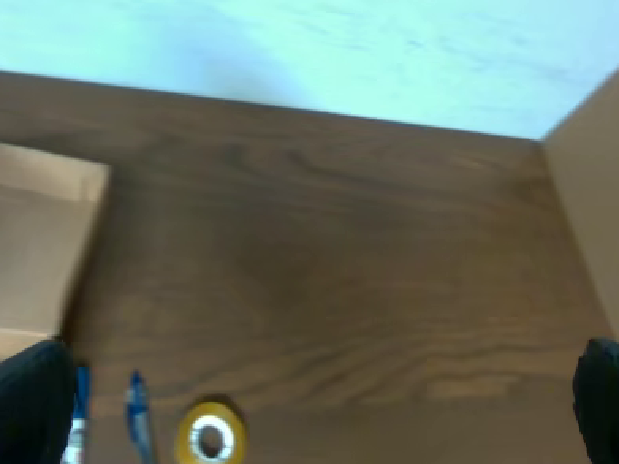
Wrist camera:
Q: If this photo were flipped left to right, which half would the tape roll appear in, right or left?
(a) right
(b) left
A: a
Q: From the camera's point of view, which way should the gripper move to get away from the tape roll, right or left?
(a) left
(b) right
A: b
